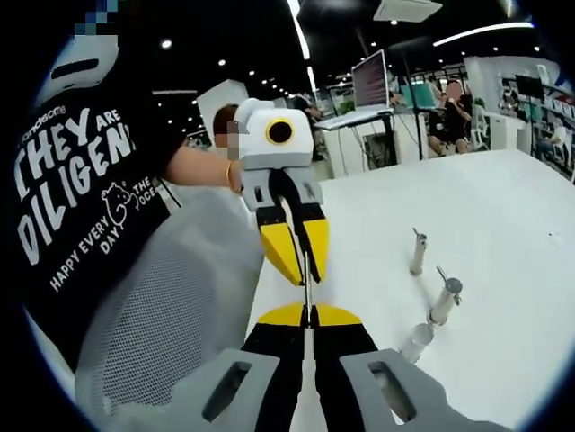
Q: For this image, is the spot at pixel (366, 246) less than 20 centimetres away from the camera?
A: no
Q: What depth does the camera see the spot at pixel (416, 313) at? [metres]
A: 0.171 metres
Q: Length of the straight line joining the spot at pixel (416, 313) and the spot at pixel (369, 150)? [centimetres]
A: 227.0 centimetres
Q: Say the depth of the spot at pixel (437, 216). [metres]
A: 0.293 metres
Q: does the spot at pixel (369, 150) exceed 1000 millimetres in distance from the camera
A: yes
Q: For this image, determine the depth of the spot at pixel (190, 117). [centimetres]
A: 377.1 centimetres
